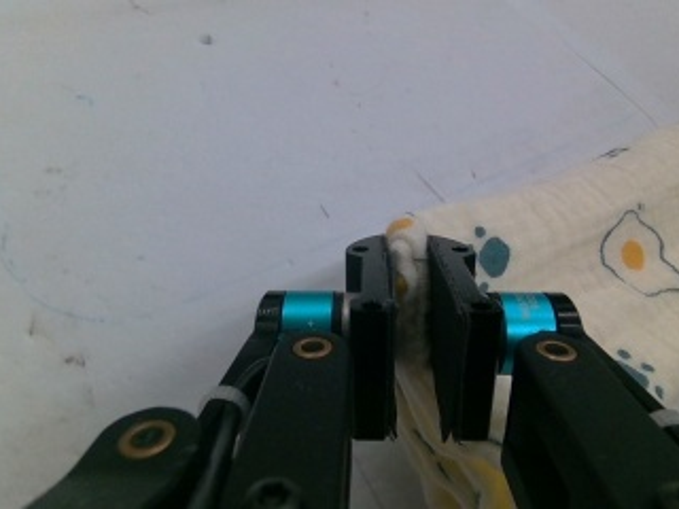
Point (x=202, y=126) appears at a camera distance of 17.2 centimeters.
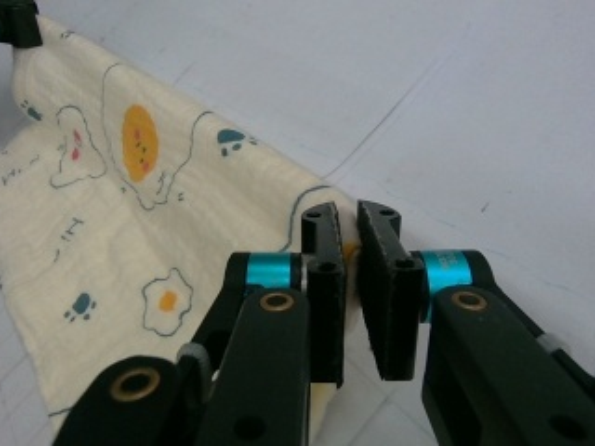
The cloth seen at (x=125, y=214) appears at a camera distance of 21.3 centimeters.
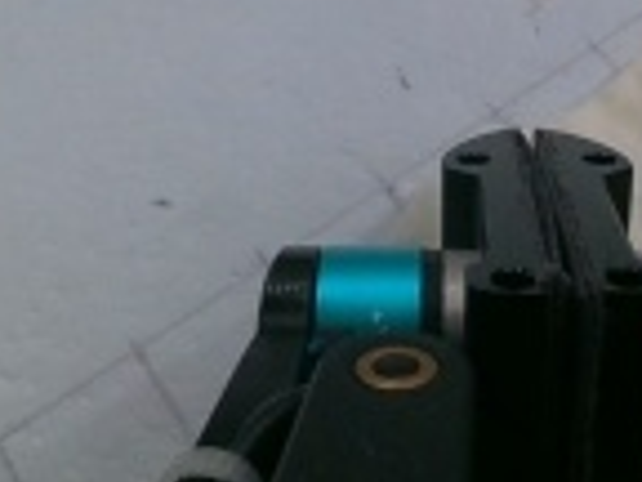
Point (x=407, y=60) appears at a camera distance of 14.4 centimeters.
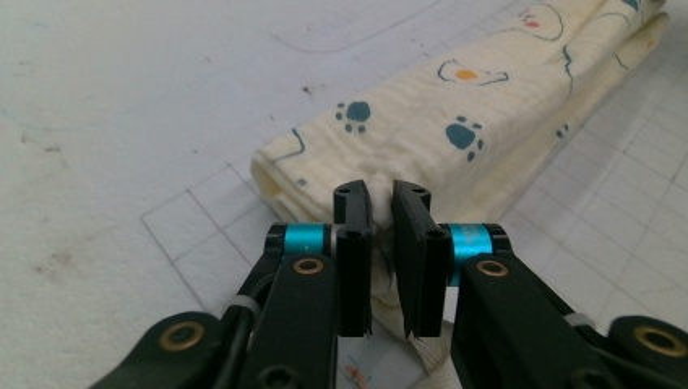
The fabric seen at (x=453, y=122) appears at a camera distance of 12.5 centimeters.
